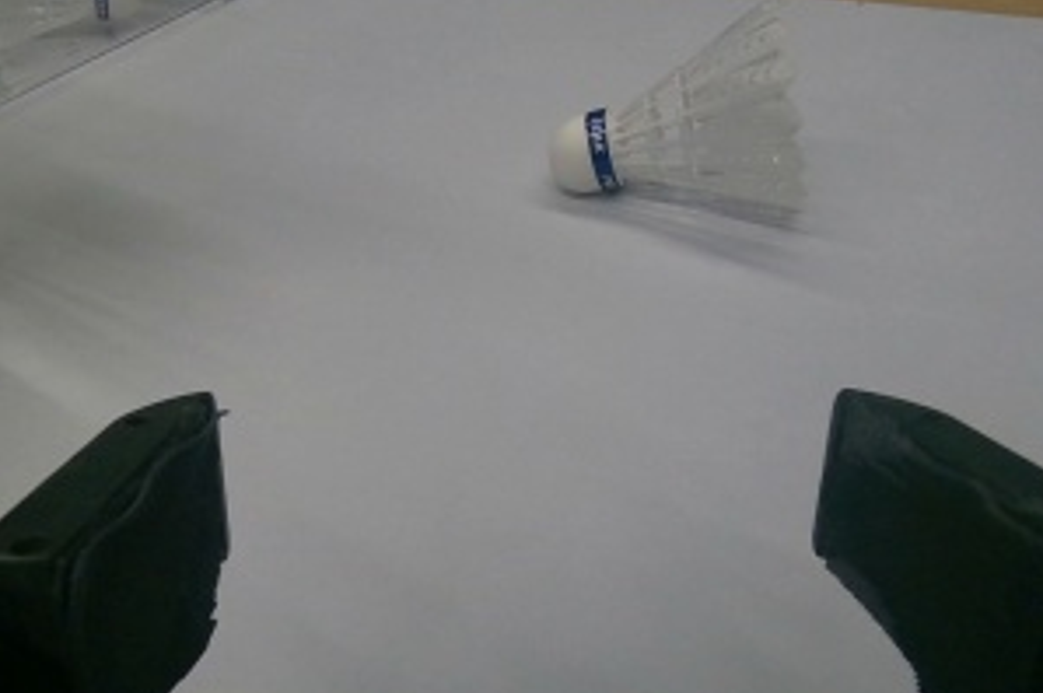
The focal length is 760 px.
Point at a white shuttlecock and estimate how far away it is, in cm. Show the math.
Location: (698, 141)
Opposite edges: (561, 127), (791, 106)
Span in pixels = sqrt((791 - 561)^2 + (127 - 106)^2) = 231 px
Actual span ≈ 6.9 cm
Depth = focal length * actual span / span in pixels = 760 * 6.9 / 231 = 22.7 cm
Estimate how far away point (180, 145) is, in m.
0.310
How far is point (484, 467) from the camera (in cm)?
18.1
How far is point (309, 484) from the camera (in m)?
0.183
